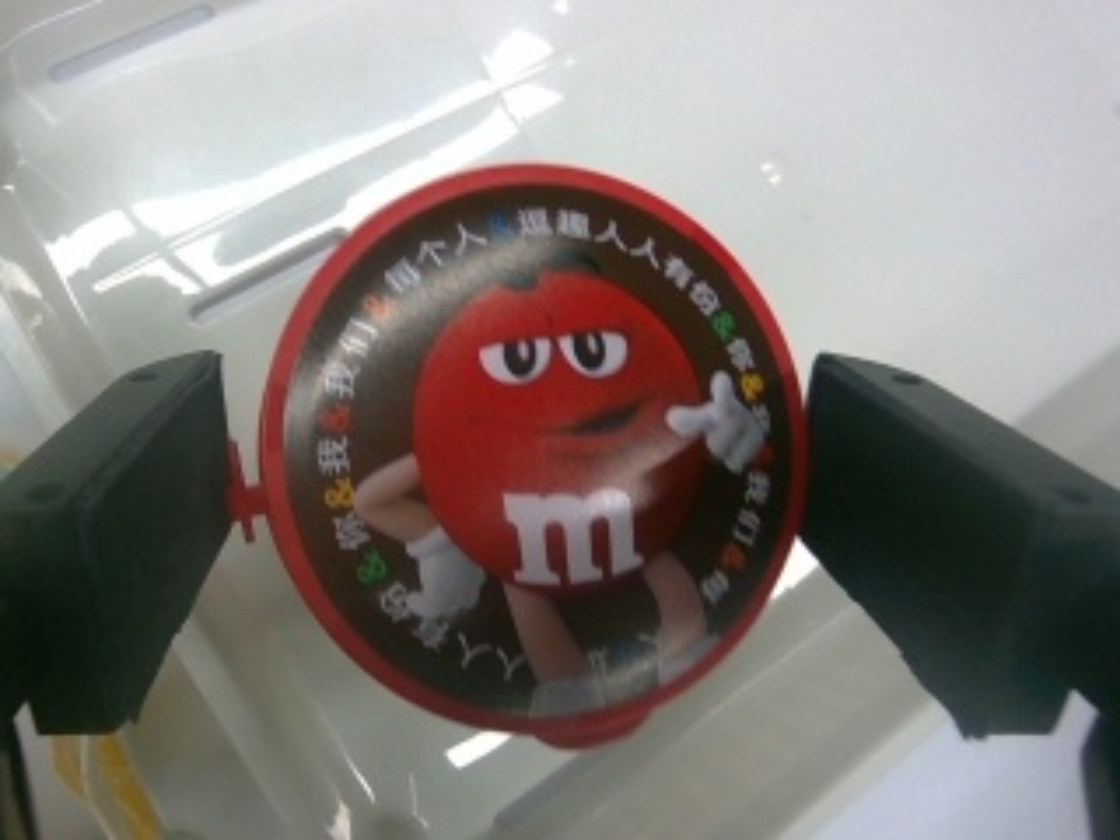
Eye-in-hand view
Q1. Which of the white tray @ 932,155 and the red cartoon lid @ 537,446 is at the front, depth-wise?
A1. I'd say the red cartoon lid.

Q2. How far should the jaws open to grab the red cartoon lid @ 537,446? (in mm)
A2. Just about 58 millimetres.

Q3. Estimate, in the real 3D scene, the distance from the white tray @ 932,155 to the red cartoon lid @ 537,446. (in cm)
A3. ~17.7 centimetres

